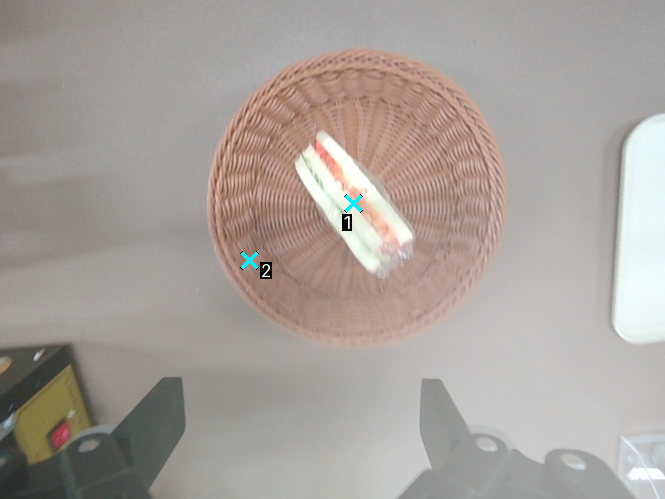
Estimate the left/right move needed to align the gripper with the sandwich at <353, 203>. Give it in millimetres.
29 to the right
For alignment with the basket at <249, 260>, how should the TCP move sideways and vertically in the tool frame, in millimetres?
77 to the left and 2 up
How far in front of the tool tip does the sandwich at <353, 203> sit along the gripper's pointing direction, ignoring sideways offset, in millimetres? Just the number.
201
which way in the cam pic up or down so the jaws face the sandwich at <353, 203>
up
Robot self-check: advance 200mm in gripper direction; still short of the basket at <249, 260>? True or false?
true
